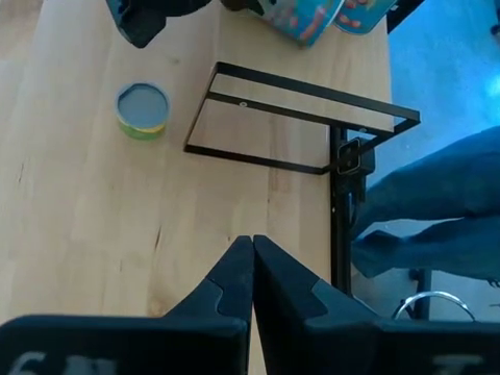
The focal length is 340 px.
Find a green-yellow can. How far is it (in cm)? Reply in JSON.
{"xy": [142, 100], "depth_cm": 41.8}
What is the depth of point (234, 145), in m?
0.47
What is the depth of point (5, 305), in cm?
35.0
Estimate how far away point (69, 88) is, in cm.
42.9
